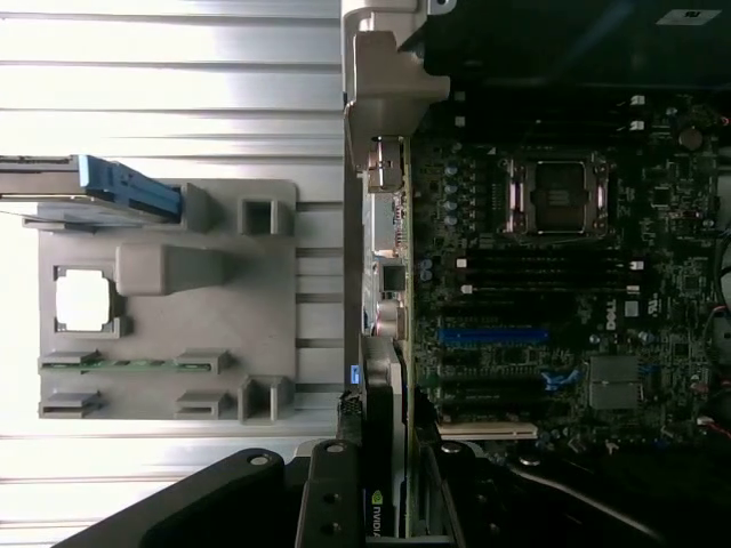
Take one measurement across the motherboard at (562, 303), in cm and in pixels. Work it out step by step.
Actual size: about 29.9 cm
Edges: (558, 445), (568, 93)
Size in the image = sqrt((568 - 558)^2 + (445 - 93)^2) = 352 px
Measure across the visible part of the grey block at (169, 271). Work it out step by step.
Actual size: about 2.7 cm
Edges: (169, 246), (169, 293)
Size in the image = 293 - 246 = 47 px
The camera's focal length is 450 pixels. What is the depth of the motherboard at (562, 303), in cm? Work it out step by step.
Depth = focal length * actual size / size in the image = 450 * 29.9 / 352 = 38.2 cm
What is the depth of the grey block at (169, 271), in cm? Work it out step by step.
Depth = focal length * actual size / size in the image = 450 * 2.7 / 47 = 25.9 cm
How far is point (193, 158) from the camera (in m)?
0.388
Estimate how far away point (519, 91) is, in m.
0.373
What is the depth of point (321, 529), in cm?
7.5
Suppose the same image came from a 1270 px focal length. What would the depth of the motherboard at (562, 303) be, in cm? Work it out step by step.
Depth = focal length * actual size / size in the image = 1270 * 29.9 / 352 = 107.9 cm
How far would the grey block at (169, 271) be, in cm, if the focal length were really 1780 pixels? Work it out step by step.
Depth = focal length * actual size / size in the image = 1780 * 2.7 / 47 = 102.3 cm
